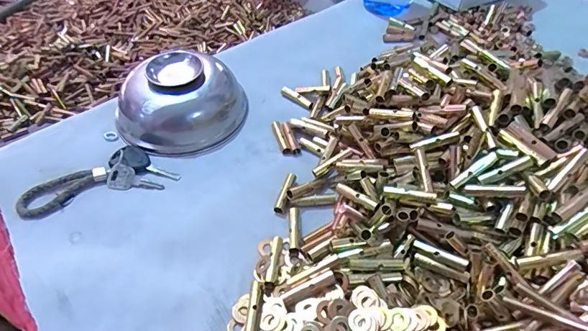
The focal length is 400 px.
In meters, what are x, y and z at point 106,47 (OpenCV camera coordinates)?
(-0.372, -0.233, 0.799)

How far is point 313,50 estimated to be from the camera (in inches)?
21.19

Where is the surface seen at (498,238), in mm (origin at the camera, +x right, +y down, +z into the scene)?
(166, 59, 327)

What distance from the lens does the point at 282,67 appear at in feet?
1.70

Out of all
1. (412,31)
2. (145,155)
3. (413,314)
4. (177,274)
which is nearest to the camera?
(413,314)

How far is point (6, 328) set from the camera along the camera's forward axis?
84.9cm

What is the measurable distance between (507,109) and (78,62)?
2.505 ft

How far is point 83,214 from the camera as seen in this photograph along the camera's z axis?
35.7 cm

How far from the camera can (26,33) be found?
902 millimetres

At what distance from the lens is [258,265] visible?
0.33 metres

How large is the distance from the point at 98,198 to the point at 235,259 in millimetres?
142

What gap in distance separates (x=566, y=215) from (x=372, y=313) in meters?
0.16

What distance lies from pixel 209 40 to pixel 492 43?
565 mm

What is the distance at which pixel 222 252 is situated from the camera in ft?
1.12

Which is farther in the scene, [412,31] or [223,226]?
[412,31]

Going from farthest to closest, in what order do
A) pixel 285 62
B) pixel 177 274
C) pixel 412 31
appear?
pixel 412 31
pixel 285 62
pixel 177 274

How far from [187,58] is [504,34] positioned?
0.43 meters

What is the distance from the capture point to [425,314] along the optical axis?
0.934 feet

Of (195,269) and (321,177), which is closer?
(195,269)

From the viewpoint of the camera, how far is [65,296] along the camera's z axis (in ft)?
0.99

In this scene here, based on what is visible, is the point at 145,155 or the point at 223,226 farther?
the point at 145,155

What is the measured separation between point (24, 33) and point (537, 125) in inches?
39.86

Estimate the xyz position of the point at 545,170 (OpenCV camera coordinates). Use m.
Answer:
(0.207, 0.004, 0.331)
